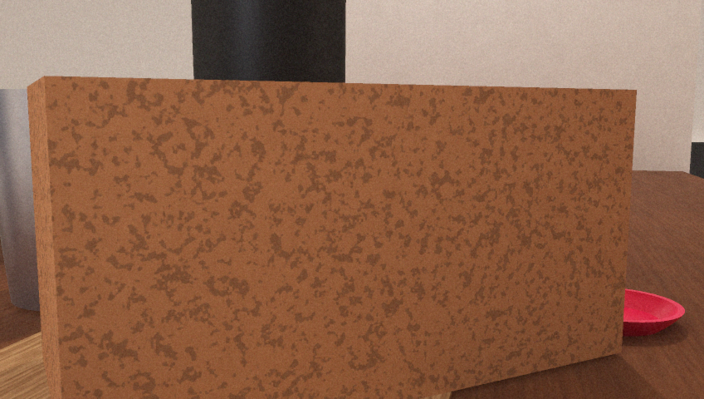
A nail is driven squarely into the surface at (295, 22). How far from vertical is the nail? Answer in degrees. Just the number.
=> 90
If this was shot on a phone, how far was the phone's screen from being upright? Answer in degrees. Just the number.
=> 8
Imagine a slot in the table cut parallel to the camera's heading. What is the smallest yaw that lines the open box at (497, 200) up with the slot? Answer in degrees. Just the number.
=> 62
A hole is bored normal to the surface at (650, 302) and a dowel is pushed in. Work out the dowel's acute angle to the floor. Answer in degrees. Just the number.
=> 42
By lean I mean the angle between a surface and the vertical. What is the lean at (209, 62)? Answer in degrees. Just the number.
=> 1
